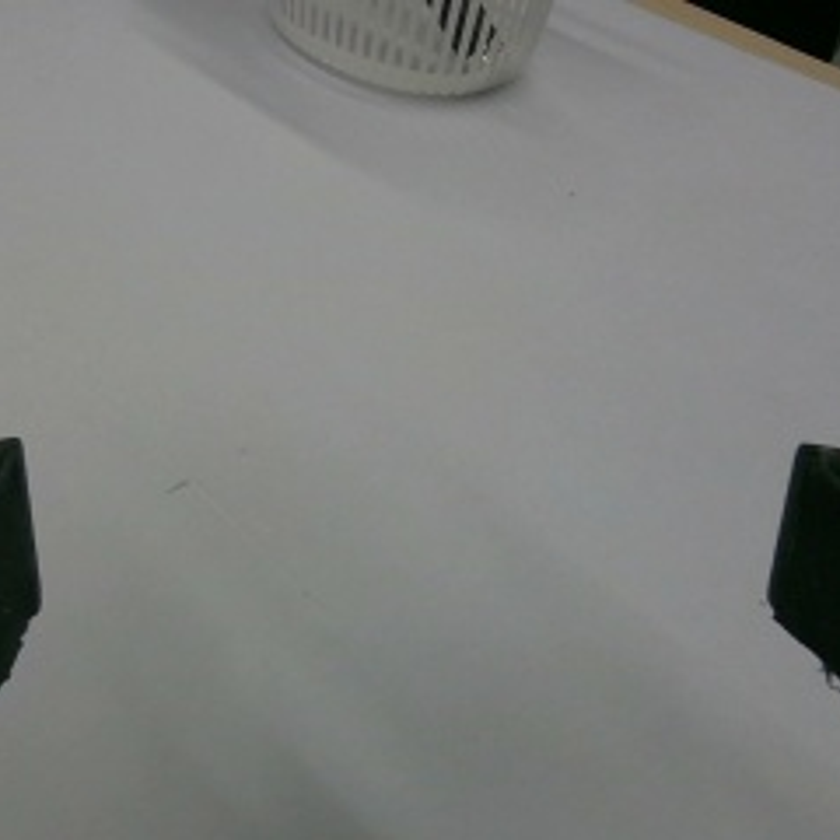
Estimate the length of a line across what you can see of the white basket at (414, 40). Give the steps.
Real span ≈ 9.9 cm
Edge pixels: (299, 49), (533, 49)
Span in pixels = 533 - 299 = 234 px
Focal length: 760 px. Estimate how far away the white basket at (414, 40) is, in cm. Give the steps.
Distance = focal length · real span / span in pixels = 760 · 9.9 / 234 = 32.2 cm
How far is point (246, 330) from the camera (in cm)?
22.3
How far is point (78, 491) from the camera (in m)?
0.183
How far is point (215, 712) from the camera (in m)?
0.154
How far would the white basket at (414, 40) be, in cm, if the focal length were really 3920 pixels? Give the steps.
Distance = focal length · real span / span in pixels = 3920 · 9.9 / 234 = 165.8 cm
